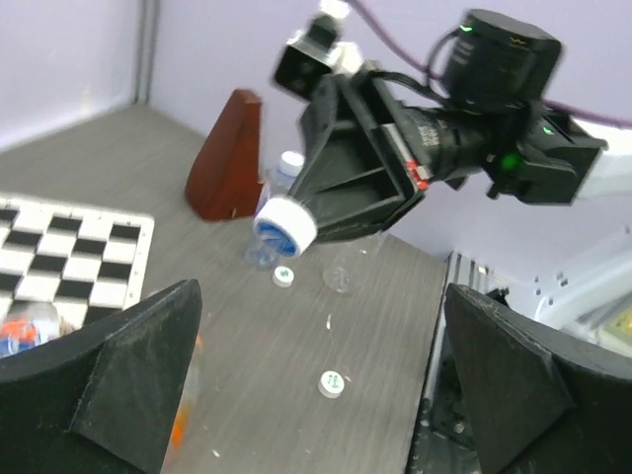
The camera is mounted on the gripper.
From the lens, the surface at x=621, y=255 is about 45cm away.
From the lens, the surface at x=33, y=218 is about 57cm away.
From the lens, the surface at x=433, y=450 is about 50cm away.
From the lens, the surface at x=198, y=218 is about 68cm away.
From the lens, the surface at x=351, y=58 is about 31cm away.
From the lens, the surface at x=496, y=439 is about 10cm away.
